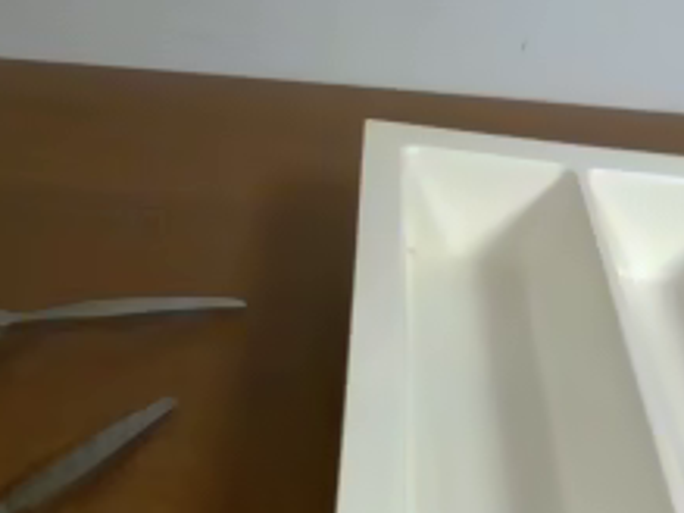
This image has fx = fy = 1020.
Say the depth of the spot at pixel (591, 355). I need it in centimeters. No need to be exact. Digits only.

39

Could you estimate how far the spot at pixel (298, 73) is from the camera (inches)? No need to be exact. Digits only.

24

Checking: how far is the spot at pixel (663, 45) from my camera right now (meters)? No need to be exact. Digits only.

0.62

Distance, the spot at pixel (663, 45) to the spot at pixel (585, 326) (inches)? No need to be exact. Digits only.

11

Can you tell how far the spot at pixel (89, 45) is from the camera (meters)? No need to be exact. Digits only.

0.61

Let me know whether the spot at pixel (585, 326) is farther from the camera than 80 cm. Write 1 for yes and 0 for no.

0

